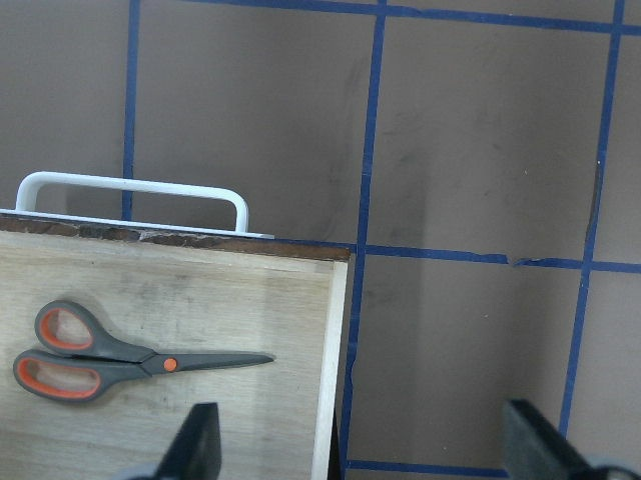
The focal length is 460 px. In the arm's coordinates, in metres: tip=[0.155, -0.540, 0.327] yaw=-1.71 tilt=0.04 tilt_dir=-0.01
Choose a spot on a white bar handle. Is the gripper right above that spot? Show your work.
White bar handle: pixel (36, 180)
Going straight down, the gripper lands at: (341, 307)
Gap right in the picture: about -0.220 m
Gap up in the picture: about 0.095 m
Picture right, in the arm's axes = (cos(yaw), sin(yaw)) = (cos(-1.71), sin(-1.71)) = (-0.139, -0.990)
Picture up, in the arm's axes = (-sin(yaw), cos(yaw)) = (0.990, -0.139)
Move = gap right * picture right + gap up * picture up = -0.220 * (-0.139, -0.990) + 0.095 * (0.990, -0.139) = (0.125, 0.205) m
New position = tip + move = (0.155, -0.540) + (0.125, 0.205) = (0.280, -0.335) m
Length of the move = sqrt(0.125^2 + 0.205^2) = 0.240 m
Lined up (within 0.02 m)? 0.240 >= 0.02, so no
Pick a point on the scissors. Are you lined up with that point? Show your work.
Scissors: pixel (98, 360)
Going straight down, the gripper lands at: (341, 307)
Gap right in the picture: about -0.193 m
Gap up in the picture: about -0.046 m
Picture right, in the arm's axes = (cos(yaw), sin(yaw)) = (cos(-1.71), sin(-1.71)) = (-0.139, -0.990)
Picture up, in the arm's axes = (-sin(yaw), cos(yaw)) = (0.990, -0.139)
Move = gap right * picture right + gap up * picture up = -0.193 * (-0.139, -0.990) + (-0.046) * (0.990, -0.139) = (-0.019, 0.197) m
New position = tip + move = (0.155, -0.540) + (-0.019, 0.197) = (0.136, -0.343) m
Length of the move = sqrt((-0.019)^2 + 0.197^2) = 0.198 m
Lined up (within 0.02 m)? 0.198 >= 0.02, so no
